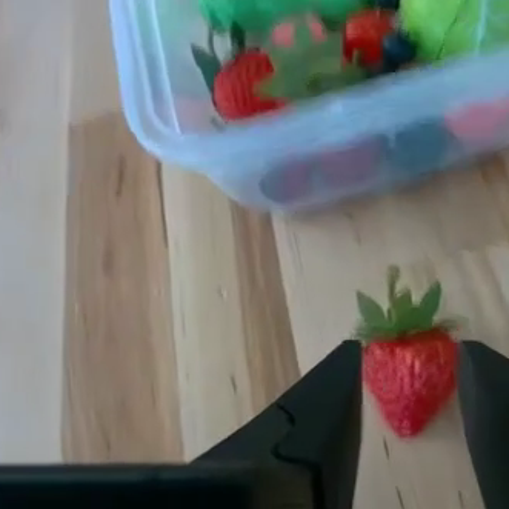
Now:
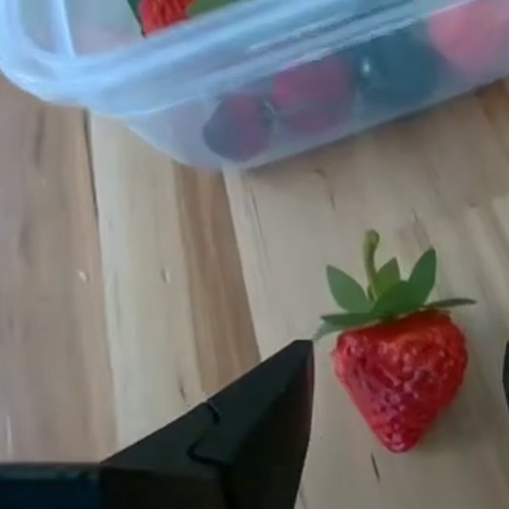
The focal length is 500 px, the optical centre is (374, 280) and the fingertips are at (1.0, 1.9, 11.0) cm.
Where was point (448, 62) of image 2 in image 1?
[455, 138]
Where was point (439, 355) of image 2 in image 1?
[440, 362]
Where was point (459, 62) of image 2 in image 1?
[463, 138]
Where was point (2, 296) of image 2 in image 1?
[88, 304]
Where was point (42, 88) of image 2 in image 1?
[162, 151]
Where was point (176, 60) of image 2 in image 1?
[256, 138]
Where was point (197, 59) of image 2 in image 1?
[271, 137]
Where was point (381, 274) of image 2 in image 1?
[399, 300]
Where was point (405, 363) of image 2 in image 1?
[415, 367]
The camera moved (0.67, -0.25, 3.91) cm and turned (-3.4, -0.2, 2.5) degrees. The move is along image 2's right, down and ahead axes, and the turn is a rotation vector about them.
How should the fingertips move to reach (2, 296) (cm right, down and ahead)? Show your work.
In image 1: (88, 304)
Lens distortion: small
Corrected for the turn = (88, 304) rotated by (3.4, 0.2, -2.5) degrees = (91, 287)
Shift in x = 91 - 2 = 89 px
Pixels from centre = 91 - 374 = -283 px
Depth = (focal length * move right - pixels from centre * move ahead) / shift = (500 * 0.67 - (-283) * 3.91) / 89 = (335 - (-1106.53)) / 89 = 1441.53 / 89 = 16.2 cm
Right of the camera = (x - centre x) * depth / focal length = (2 - 374) * 16.2 / 500 = -12.1 cm
Down from the camera = (y - centre y) * depth / focal length = (296 - 280) * 16.2 / 500 = 0.5 cm
Offset = (right, down, depth) - fingertips = (-12.1, 0.5, 16.2) - (1.0, 1.9, 11.0) = (-13.1, -1.4, 5.2) cm
Would closing now pinch that exact spot? no
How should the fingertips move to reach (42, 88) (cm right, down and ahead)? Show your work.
In image 1: (162, 151)
Lens distortion: small
Corrected for the turn = (162, 151) rotated by (3.4, 0.2, -2.5) degrees = (154, 129)
Shift in x = 154 - 42 = 112 px
Pixels from centre = 154 - 374 = -220 px
Depth = (focal length * move right - pixels from centre * move ahead) / shift = (500 * 0.67 - (-220) * 3.91) / 112 = (335 - (-860.2)) / 112 = 1195.2 / 112 = 10.7 cm
Right of the camera = (x - centre x) * depth / focal length = (42 - 374) * 10.7 / 500 = -7.1 cm
Down from the camera = (y - centre y) * depth / focal length = (88 - 280) * 10.7 / 500 = -4.1 cm
Offset = (right, down, depth) - fingertips = (-7.1, -4.1, 10.7) - (1.0, 1.9, 11.0) = (-8.1, -6.0, -0.3) cm
Would closing now pinch that exact spot? no
